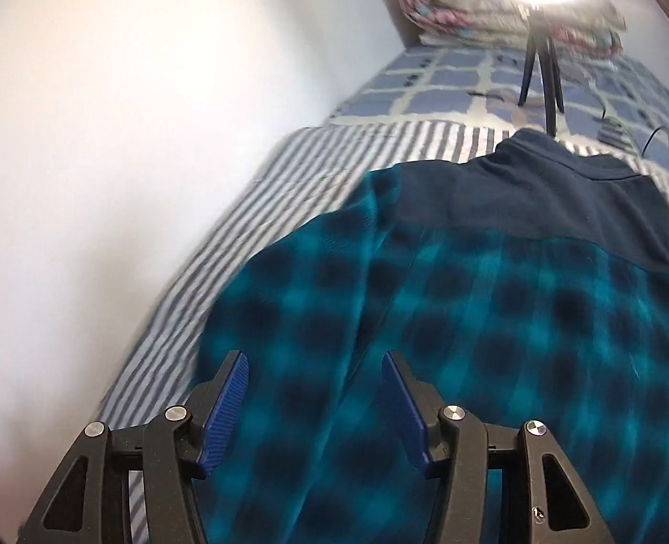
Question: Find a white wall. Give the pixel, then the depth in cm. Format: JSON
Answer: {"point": [106, 179], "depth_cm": 27}

